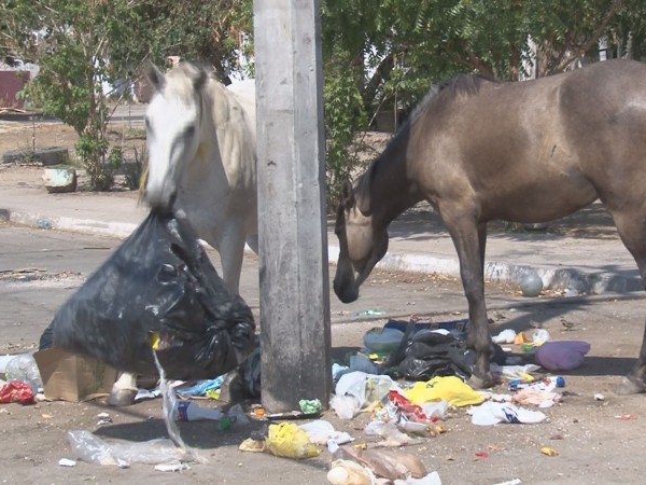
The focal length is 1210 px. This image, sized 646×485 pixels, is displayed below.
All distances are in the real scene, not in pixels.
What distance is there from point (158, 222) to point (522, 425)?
7.19 ft

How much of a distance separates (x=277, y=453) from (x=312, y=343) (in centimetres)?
87

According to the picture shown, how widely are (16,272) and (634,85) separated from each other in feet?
25.7

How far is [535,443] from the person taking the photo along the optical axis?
5.97 m

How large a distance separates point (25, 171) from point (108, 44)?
6.57 meters

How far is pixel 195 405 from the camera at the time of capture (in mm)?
6740

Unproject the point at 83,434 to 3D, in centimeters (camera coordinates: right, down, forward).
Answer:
(-120, 97, 610)

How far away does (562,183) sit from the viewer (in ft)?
22.7

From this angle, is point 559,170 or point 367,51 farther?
point 367,51

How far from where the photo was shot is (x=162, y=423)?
6.63 m

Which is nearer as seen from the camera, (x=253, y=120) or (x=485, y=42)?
(x=253, y=120)

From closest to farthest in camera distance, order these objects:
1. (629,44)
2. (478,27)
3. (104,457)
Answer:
(104,457), (478,27), (629,44)

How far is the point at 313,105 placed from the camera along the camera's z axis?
21.3 feet

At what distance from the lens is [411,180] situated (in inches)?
303

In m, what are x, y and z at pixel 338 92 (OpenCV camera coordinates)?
(0.19, -1.80, 14.49)

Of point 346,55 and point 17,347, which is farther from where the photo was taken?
point 346,55

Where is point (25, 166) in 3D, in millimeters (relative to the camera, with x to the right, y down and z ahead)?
(-6549, -1670, 26732)

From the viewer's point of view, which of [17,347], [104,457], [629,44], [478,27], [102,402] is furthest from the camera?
[629,44]

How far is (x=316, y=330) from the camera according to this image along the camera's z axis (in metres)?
6.60

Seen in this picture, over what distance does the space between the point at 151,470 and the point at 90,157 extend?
15528 millimetres

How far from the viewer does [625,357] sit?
7.82m

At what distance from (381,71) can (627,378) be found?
359 inches

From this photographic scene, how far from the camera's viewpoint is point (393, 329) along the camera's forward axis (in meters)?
8.14
